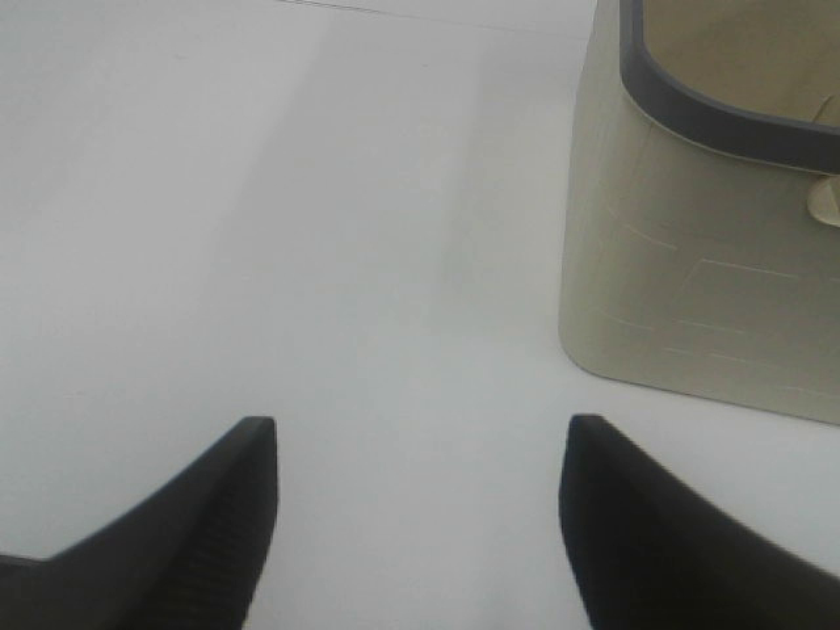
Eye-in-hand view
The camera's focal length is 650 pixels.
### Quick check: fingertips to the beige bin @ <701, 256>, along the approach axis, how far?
about 0.182 m

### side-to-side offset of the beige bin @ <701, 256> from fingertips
right 0.131 m

